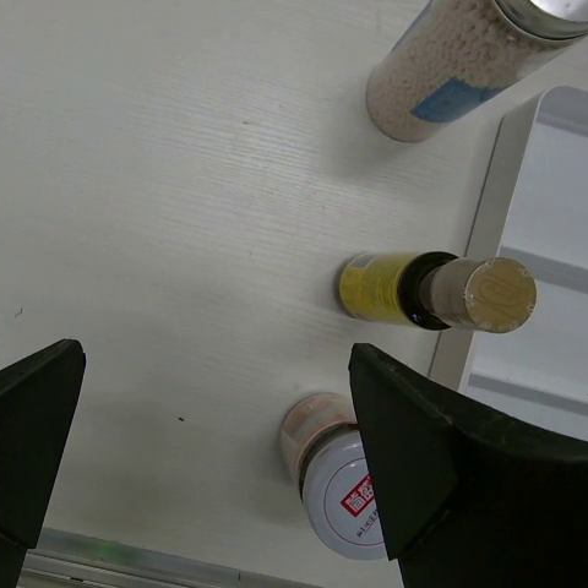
If the jaws kept going straight ahead, would they pass within 47 millimetres of the tiny yellow dark-capped bottle at column 434, row 290? (Y/N)
N
Measure how far the white tray at column 554, row 211 is from the gripper's fingertips. No need to be exact. Say it as you would aloud.
two hundred ninety-two millimetres
The gripper needs to line up with the silver-lidded jar at column 464, row 49; what side-to-side move does that take? No need to be exact. Say it as you would aloud.
right by one hundred seven millimetres
Teleop check — nudging the hand 200 millimetres forward, would it still be short of the silver-lidded jar at column 464, row 49? (Y/N)
N
